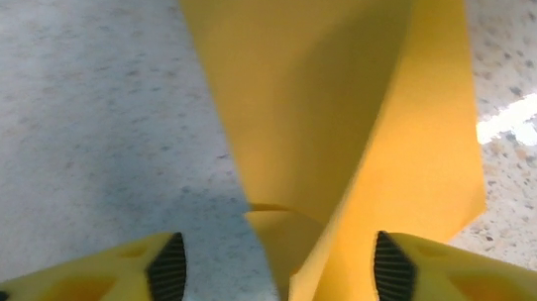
**Question:** The thin orange-yellow creased paper sheet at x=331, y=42 — how far ahead of the fingertips along the approach axis? [cm] Leave out the unit.
**Answer:** 5.4

**Question:** In its own camera frame, must the tool tip rise or drop to point straight at the thin orange-yellow creased paper sheet?
**Answer:** up

**Question:** How far across, left or right, is the thin orange-yellow creased paper sheet from the jaws? [cm] Leave out the unit. Positive means left.
**Answer:** -1.7

